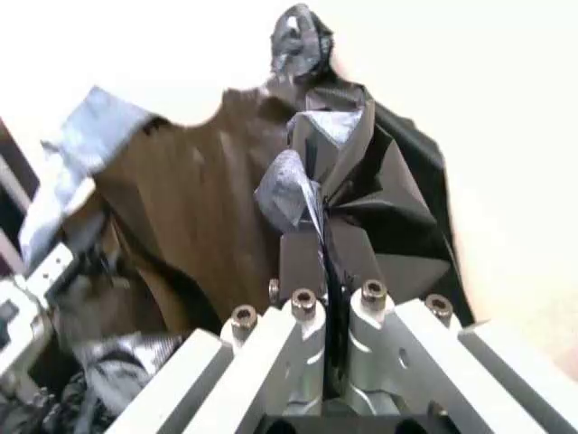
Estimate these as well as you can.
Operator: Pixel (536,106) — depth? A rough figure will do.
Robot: 0.35 meters
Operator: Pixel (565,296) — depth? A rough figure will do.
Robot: 0.42 meters
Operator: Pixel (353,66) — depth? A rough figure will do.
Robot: 0.38 meters
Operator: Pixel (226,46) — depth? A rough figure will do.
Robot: 0.42 meters
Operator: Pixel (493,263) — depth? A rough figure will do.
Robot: 0.43 meters
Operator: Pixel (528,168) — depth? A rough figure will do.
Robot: 0.37 meters
